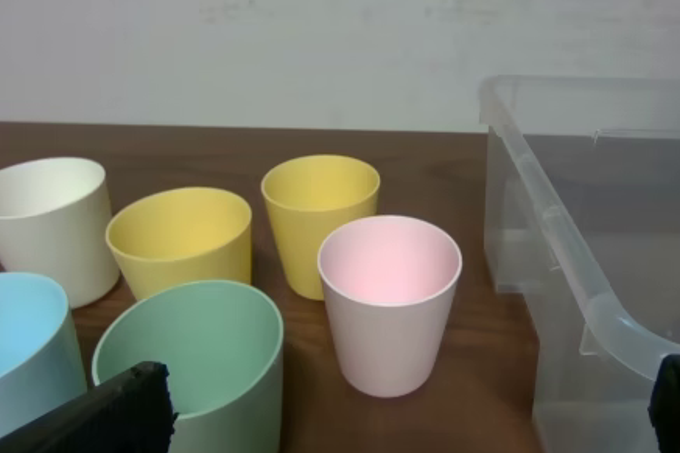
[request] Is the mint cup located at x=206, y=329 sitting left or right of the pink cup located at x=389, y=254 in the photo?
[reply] left
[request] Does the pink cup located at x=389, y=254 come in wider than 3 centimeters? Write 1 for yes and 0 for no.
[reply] 1
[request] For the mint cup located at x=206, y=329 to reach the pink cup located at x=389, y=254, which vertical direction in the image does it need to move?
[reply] up
